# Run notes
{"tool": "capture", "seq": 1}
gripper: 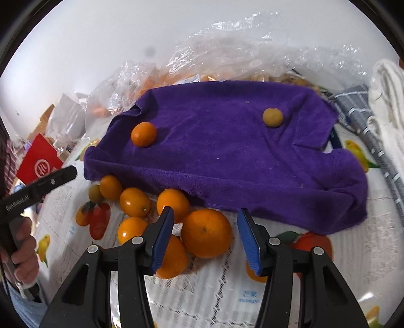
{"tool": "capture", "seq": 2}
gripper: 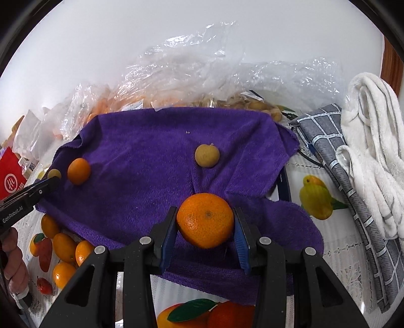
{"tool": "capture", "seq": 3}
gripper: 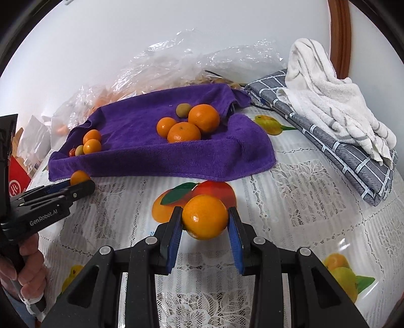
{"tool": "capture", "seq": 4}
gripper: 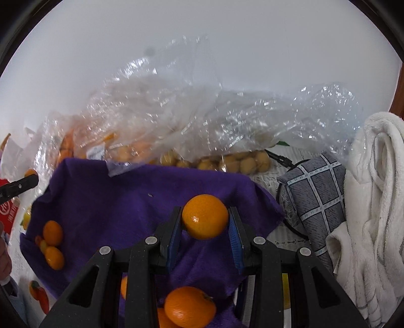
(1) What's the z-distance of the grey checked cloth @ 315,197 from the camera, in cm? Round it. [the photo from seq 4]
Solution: Around 14 centimeters
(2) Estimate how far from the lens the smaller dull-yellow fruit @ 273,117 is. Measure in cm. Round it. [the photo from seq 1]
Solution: Around 18 centimeters
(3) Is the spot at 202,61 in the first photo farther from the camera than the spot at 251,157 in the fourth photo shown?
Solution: Yes
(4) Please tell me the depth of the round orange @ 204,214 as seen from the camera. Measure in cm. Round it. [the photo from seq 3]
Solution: Around 10 centimeters
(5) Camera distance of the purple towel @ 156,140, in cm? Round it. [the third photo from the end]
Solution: Around 22 centimeters
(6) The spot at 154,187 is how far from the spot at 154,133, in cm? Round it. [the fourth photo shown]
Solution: Around 7 centimeters
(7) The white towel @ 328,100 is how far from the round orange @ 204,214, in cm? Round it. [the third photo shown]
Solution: Around 23 centimeters
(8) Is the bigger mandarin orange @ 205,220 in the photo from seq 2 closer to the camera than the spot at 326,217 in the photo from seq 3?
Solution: Yes
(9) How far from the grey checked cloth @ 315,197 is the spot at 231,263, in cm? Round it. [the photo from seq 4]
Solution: Around 11 centimeters
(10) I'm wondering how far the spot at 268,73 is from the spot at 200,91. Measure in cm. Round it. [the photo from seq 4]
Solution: Around 12 centimeters
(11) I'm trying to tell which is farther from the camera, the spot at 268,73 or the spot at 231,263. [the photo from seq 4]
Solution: The spot at 268,73
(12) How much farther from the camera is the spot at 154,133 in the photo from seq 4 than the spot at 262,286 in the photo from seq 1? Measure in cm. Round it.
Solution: 9 centimeters
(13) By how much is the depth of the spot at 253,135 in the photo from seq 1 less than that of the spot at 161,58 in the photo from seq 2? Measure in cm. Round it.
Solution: 5 centimeters
